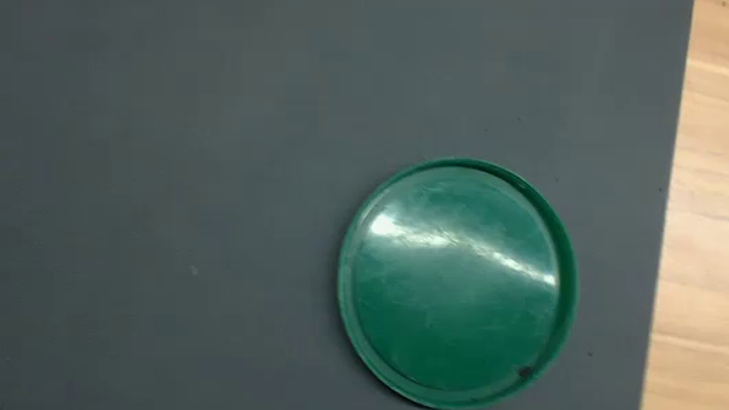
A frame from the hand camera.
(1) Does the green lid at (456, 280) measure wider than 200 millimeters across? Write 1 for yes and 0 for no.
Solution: 0
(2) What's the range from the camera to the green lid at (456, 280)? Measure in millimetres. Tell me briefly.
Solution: Looking through the camera, the green lid at (456, 280) is about 298 millimeters away.
